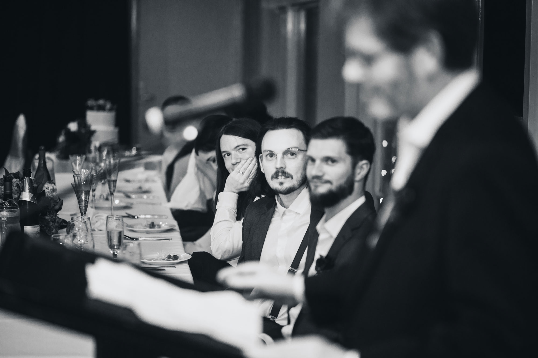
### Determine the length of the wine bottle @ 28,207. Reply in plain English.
around 0.9 feet

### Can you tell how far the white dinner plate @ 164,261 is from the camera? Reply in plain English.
Its depth is about 11.3 feet.

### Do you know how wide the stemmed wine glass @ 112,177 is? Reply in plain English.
roughly 0.2 feet

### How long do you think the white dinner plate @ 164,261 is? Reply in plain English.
That's around 0.6 feet.

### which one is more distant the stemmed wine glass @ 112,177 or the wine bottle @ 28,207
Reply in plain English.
My answer is the stemmed wine glass.

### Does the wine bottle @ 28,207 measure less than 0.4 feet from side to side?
Yes.

